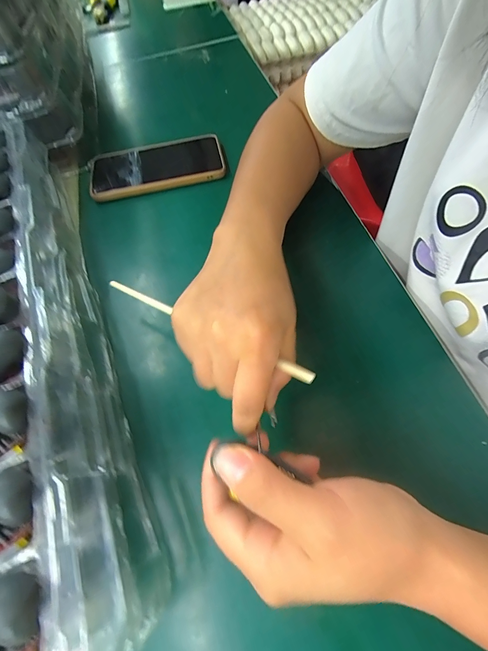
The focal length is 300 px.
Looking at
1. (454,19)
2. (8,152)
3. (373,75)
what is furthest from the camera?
(8,152)

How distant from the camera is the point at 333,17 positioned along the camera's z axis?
0.792 m

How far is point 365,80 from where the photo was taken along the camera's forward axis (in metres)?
0.232

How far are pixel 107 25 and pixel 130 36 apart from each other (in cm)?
7.2

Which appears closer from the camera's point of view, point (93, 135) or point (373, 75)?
point (373, 75)

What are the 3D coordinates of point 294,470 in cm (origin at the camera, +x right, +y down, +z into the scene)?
(2.9, 8.2, 17.0)

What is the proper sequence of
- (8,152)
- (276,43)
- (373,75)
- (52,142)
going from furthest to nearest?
(276,43) → (52,142) → (8,152) → (373,75)

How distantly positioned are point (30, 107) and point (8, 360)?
0.954 feet

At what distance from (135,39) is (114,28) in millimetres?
50

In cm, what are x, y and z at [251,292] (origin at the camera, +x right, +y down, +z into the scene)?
(0.4, -1.9, 17.2)

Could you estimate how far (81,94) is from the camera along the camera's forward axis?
0.421 metres

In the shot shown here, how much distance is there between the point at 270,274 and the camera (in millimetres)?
184

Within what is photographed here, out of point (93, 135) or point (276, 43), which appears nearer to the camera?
point (93, 135)

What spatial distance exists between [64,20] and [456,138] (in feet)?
1.969

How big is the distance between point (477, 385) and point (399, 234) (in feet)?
0.510

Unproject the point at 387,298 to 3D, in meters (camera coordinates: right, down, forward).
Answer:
(0.171, -0.033, 0.359)

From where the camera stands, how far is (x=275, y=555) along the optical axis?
0.127 metres

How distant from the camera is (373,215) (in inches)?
27.22

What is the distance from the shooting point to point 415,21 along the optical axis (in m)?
0.195

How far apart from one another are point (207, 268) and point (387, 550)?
16.9 centimetres

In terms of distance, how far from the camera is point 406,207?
281 millimetres

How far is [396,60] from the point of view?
21.3 centimetres
